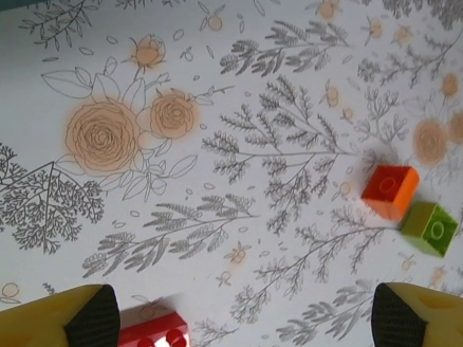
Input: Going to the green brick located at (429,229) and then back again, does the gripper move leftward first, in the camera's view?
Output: No.
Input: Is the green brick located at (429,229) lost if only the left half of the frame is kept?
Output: Yes.
